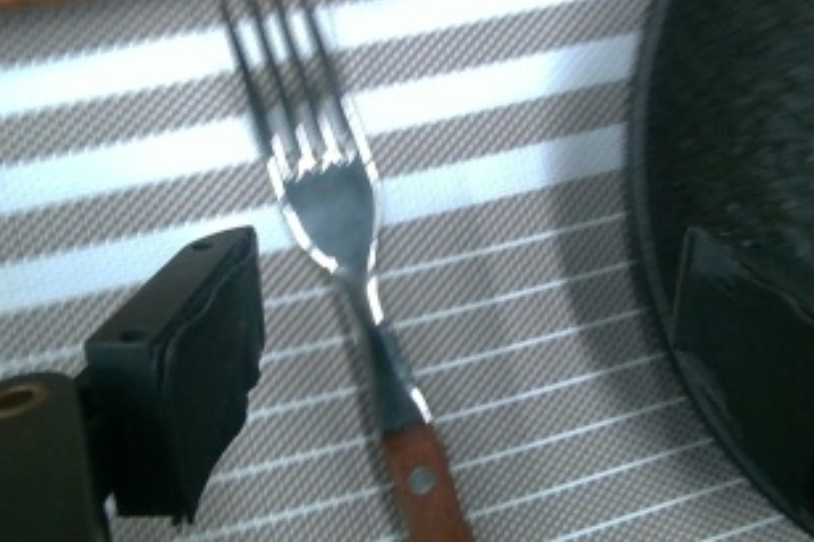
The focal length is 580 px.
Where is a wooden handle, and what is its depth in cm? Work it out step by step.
Position in the image: (424, 485)
Endpoints: (396, 498), (449, 480)
Apparent size = √((449 - 396)² + (498 - 480)²) = 56 px
Real size ≈ 1.3 cm
Depth = focal length · real size / apparent size = 580 · 1.3 / 56 = 13.5 cm
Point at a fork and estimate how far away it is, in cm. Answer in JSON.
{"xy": [310, 136], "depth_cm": 14.1}
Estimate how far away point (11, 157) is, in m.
0.133
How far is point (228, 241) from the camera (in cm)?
9.2
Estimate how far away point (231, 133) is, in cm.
13.9
